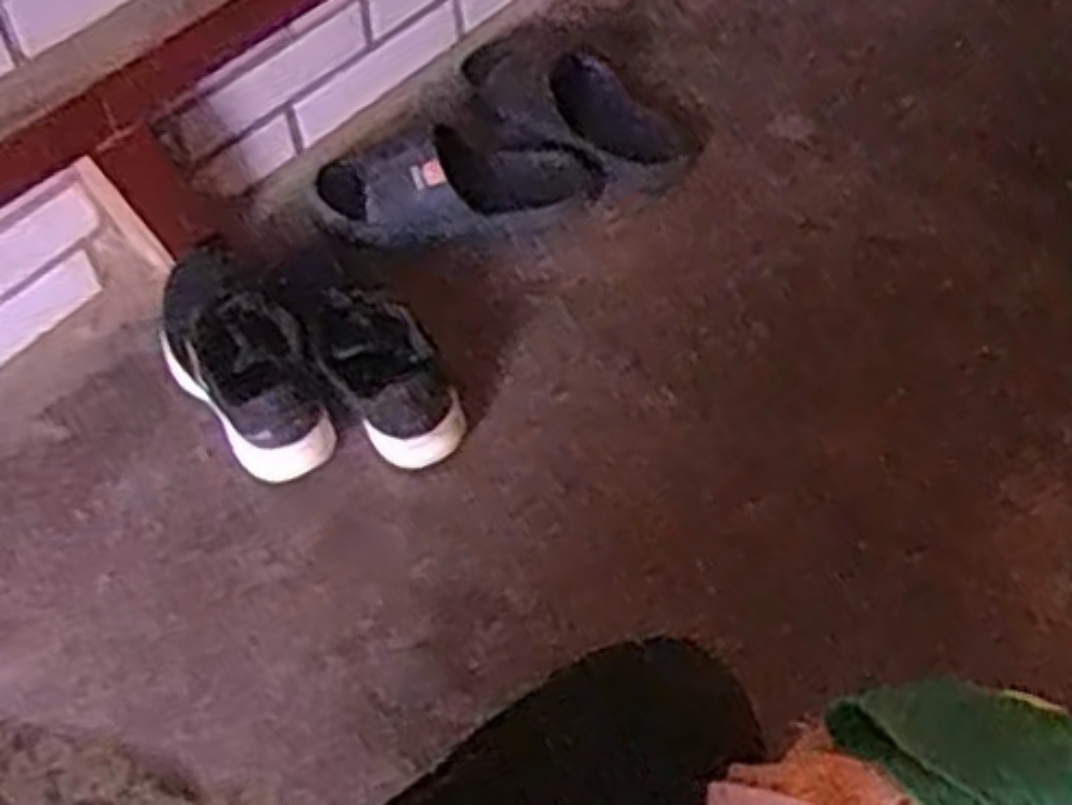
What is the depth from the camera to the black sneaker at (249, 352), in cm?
117.5
